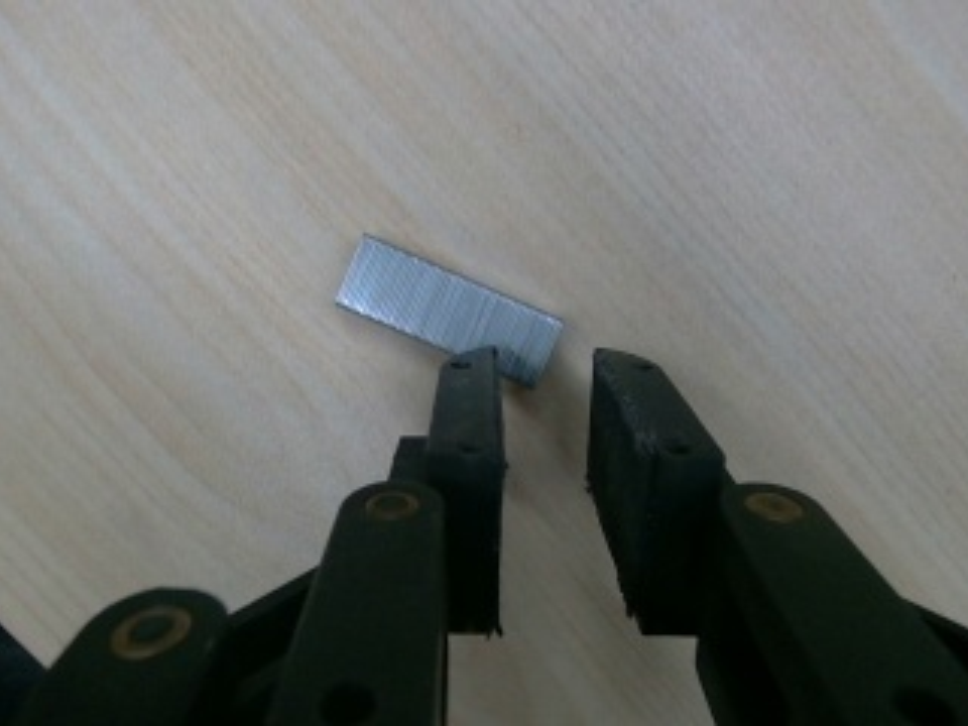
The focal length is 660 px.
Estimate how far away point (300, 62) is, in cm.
11.0
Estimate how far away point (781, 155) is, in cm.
11.3
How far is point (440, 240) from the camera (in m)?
0.11
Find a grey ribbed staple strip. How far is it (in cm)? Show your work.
Location: (406, 294)
Opposite edges: (349, 268), (549, 354)
Apparent span = √((549 - 349)² + (354 - 268)²) = 218 px
Real span ≈ 3.6 cm
Distance = focal length × real span / apparent span = 660 × 3.6 / 218 = 10.9 cm
